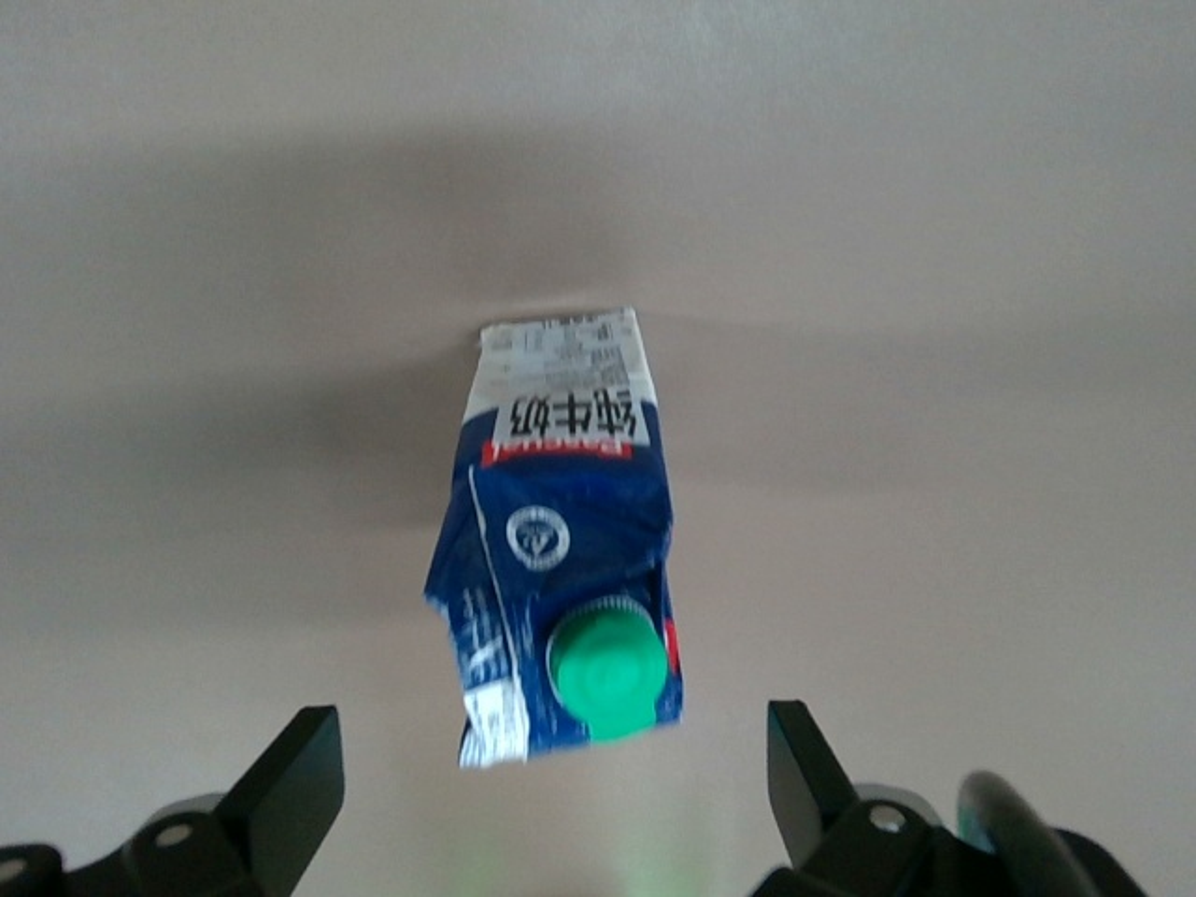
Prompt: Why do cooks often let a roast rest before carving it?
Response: Resting helps the meat hold on to its juices when it is sliced.

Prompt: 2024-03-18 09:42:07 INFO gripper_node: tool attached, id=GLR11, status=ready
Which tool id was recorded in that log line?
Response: The recorded tool id is GLR11.

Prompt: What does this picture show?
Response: A blue and white carton with a green cap sits on a plain pale surface, with the dark jaws of a gripper at the bottom of the view.

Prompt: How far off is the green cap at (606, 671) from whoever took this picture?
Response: 7.3 inches.

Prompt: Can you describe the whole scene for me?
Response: A slightly crumpled carton with Chinese lettering and a round emblem stands alone against a plain, pale greyish-beige surface. Soft shadows spread out around it, mostly to the left. Two black gripper fingers reach in from the lower corners, one on each side.

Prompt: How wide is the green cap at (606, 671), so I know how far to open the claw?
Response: 1.2 inches.

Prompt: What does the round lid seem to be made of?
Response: It seems to be made of plastic.

